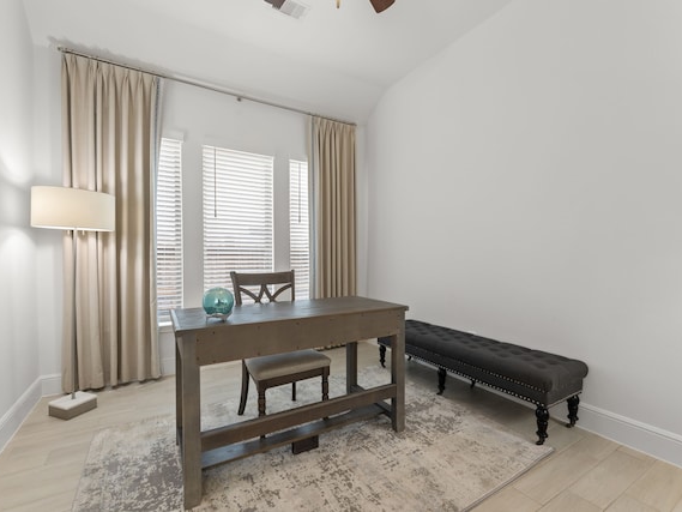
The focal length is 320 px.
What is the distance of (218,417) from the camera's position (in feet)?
7.39

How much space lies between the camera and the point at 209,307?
1607 mm

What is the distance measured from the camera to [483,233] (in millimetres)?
2916

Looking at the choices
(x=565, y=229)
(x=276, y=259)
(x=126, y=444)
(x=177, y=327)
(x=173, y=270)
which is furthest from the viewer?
(x=276, y=259)

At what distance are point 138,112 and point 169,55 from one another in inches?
24.1

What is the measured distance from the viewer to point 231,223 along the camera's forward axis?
3.43m

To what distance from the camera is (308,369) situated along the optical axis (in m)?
2.09

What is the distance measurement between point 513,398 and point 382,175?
2786 mm

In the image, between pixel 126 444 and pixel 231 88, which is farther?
pixel 231 88

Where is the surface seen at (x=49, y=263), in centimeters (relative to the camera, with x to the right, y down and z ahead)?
(-246, 6, 257)

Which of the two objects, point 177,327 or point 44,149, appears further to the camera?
point 44,149

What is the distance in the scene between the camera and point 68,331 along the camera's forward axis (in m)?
2.54

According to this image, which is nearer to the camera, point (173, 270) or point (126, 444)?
point (126, 444)

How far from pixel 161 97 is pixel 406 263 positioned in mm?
3066

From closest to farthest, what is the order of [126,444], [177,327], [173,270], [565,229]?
[177,327]
[126,444]
[565,229]
[173,270]

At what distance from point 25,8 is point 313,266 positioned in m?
3.30

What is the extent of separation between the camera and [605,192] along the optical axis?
2.16m

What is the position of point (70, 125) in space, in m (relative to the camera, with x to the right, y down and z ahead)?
(-2.27, -1.09, 2.56)

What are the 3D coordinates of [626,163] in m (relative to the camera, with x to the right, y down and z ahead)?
(1.80, -0.59, 2.07)

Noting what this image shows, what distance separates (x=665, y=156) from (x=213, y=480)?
10.3ft

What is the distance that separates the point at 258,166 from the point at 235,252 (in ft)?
3.36

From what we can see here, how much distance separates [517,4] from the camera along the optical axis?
103 inches

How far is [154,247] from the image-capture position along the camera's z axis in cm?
290
